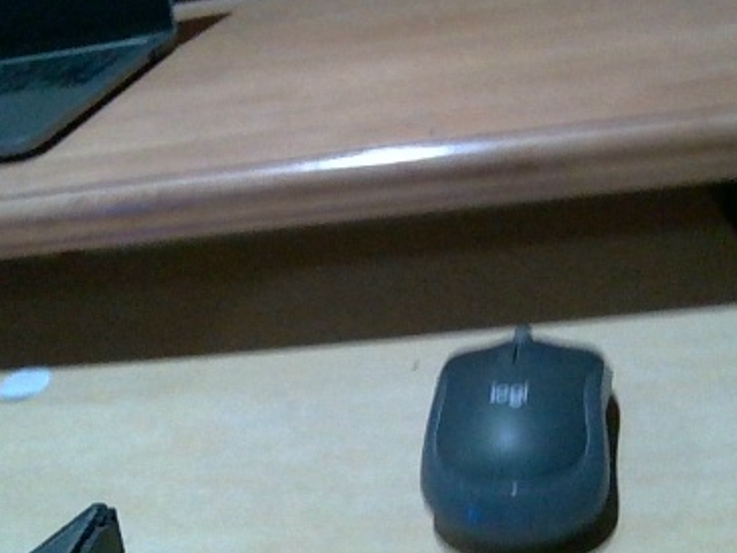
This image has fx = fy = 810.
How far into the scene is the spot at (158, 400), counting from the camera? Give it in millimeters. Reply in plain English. Estimated at 334 mm.
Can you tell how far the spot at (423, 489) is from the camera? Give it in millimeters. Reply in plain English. Maybe 240 mm.
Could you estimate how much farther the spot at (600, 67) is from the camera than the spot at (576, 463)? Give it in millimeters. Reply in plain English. The spot at (600, 67) sits 145 mm further back.
